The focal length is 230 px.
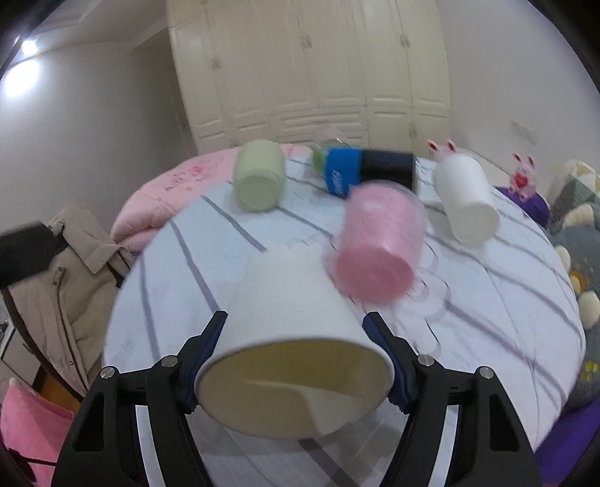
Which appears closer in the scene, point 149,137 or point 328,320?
point 328,320

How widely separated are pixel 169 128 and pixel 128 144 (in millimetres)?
877

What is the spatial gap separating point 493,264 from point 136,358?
309 mm

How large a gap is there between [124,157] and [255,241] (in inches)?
110.87

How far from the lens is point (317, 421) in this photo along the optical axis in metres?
0.081

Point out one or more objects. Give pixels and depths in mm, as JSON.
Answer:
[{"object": "white paper cup", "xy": [289, 337], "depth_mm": 61}, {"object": "pink cup", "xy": [379, 243], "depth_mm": 124}, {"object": "blue-black can", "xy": [369, 168], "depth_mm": 237}, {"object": "green cup", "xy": [259, 176], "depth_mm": 255}]

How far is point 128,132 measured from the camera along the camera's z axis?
1.893 metres

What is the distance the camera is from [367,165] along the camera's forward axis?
0.238 meters

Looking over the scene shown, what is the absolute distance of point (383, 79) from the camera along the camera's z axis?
134.1cm

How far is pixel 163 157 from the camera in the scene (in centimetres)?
261.4

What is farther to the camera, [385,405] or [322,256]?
[322,256]

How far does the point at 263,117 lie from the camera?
1700 mm

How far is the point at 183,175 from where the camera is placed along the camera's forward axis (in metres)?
1.052

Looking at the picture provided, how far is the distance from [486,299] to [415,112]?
78.59 inches

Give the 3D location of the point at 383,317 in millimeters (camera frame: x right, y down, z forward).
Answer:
(58, 40, 142)

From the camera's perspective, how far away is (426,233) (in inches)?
7.93

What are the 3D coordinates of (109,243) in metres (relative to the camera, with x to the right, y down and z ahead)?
(-0.656, -0.046, 0.617)

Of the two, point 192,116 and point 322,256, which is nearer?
point 322,256
